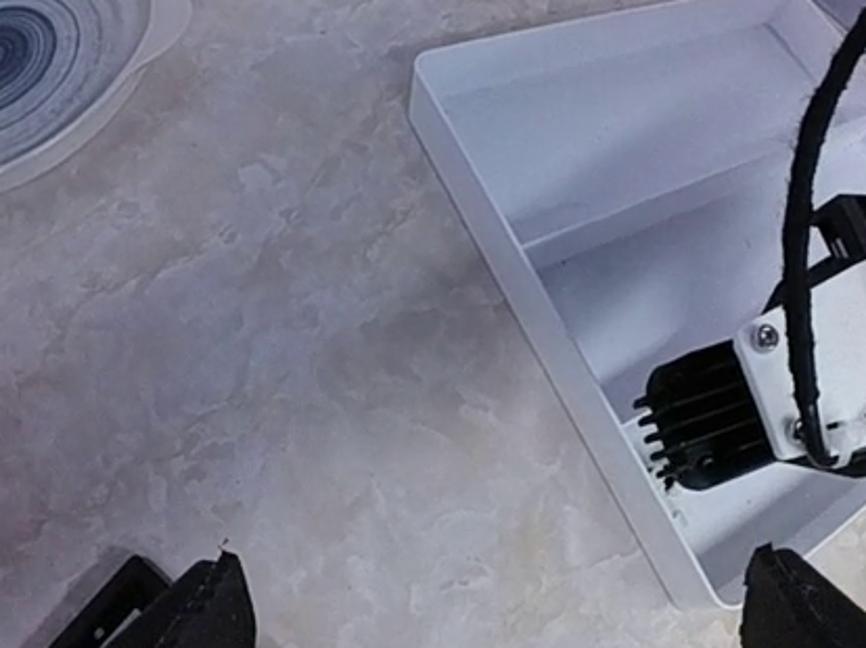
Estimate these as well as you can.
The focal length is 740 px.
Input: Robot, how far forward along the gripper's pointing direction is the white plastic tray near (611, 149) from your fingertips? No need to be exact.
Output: Something like 29 centimetres.
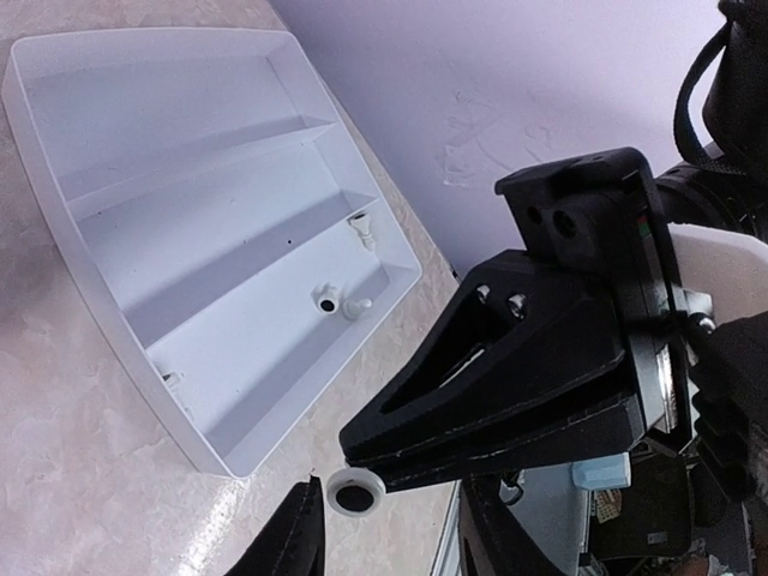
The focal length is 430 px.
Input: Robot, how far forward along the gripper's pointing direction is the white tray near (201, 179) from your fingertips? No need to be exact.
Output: Something like 21 centimetres.
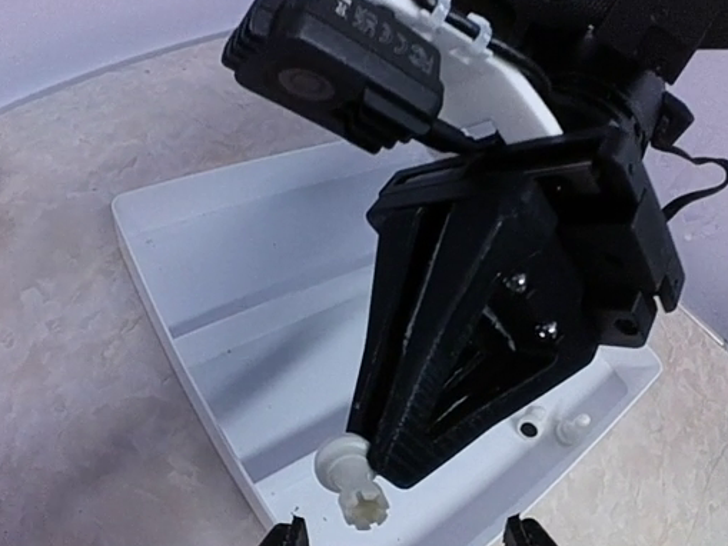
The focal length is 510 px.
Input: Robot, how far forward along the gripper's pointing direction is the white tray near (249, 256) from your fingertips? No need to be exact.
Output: Something like 23 centimetres.
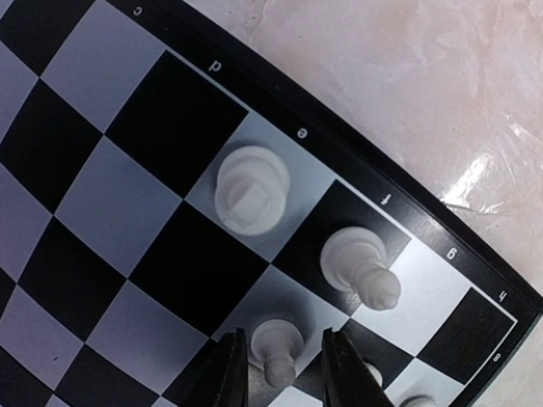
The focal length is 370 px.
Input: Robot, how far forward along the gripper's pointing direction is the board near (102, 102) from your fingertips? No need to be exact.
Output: Something like 4 centimetres.
